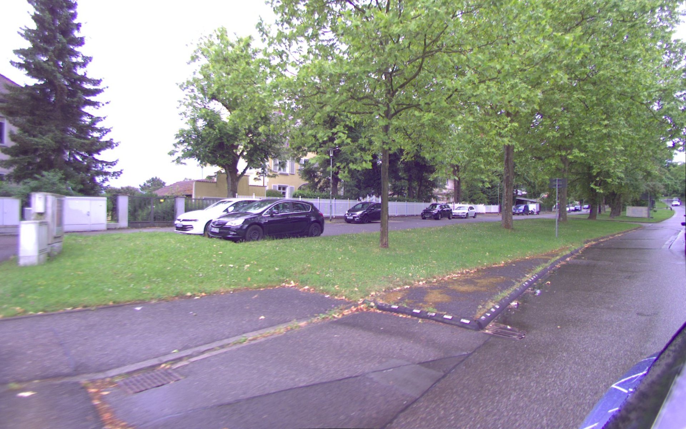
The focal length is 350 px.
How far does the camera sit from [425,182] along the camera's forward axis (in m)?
52.3

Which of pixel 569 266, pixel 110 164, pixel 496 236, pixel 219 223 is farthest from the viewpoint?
pixel 110 164

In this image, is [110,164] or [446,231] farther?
[110,164]

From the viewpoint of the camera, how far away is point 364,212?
2482 cm

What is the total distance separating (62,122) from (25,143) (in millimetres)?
1993

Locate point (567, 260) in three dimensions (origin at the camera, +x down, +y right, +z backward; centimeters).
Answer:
(151, 721, -1116)

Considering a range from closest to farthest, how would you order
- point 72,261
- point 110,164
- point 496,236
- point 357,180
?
point 72,261 < point 496,236 < point 110,164 < point 357,180

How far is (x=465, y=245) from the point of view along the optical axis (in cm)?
1230

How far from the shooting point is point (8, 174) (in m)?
16.7

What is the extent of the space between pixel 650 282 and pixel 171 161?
2353 cm

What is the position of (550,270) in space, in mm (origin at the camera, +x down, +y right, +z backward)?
(1496, 5472, -9147)

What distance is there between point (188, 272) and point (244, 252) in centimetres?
199

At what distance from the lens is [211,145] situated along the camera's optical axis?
2210cm

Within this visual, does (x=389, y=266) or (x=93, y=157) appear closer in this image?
(x=389, y=266)

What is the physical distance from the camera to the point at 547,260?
10.3 metres

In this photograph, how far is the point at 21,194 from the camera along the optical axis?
14.4 m

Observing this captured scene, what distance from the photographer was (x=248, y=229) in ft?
36.7

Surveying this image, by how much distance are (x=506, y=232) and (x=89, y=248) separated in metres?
16.9

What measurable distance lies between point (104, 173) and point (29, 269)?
13.8 metres

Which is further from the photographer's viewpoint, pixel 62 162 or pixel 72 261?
pixel 62 162

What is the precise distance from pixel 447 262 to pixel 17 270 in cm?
920

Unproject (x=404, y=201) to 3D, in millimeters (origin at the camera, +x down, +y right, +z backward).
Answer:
(-915, 7290, -39122)

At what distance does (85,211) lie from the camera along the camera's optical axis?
15979 mm
